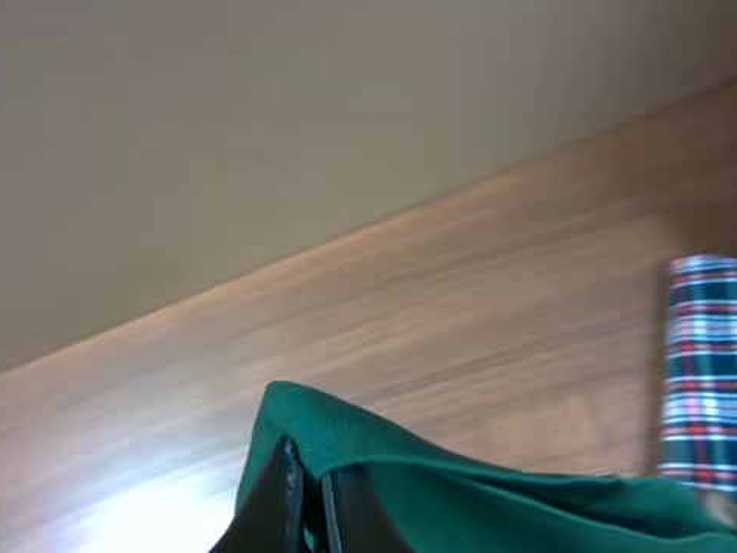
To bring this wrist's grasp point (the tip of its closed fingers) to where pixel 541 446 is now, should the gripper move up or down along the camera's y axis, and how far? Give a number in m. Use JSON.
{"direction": "down", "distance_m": 0.121}

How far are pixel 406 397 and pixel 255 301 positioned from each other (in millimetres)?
240

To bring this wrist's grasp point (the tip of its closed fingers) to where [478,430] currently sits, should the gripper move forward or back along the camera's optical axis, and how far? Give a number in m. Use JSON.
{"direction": "forward", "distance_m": 0.399}

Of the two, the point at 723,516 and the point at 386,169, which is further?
the point at 386,169

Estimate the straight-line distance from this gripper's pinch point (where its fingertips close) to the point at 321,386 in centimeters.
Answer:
47.5

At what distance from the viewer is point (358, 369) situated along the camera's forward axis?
558 mm

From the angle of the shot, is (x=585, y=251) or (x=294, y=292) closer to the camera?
(x=585, y=251)

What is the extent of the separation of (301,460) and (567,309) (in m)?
0.501

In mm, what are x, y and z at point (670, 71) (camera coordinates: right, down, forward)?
(335, -230, 587)

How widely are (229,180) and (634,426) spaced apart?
1.504 feet

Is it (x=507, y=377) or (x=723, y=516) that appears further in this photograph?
(x=507, y=377)

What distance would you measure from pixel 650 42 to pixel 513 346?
34.7 centimetres

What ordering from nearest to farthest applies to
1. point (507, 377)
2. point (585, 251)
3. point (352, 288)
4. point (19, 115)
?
point (19, 115) → point (507, 377) → point (585, 251) → point (352, 288)

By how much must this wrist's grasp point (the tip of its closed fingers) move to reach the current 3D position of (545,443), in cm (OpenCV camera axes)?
(17.1, 11.9, 37.9)

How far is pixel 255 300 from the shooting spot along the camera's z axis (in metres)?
0.645

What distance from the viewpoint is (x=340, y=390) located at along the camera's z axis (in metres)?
0.551

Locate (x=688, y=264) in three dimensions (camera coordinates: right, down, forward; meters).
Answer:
(0.302, -0.011, 0.502)

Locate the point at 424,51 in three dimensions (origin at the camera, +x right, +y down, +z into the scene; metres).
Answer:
(0.051, -0.212, 0.473)

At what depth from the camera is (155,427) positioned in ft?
1.925

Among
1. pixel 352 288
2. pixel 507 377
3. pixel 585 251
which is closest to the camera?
pixel 507 377

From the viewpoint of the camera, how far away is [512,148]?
0.617 meters

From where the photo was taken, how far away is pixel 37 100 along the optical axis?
399mm

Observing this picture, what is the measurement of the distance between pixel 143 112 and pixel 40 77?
8.5 centimetres

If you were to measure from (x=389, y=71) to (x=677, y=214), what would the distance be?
34.1 centimetres

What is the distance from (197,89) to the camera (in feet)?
1.430

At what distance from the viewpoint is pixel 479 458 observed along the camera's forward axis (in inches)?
18.91

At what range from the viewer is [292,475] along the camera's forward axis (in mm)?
73
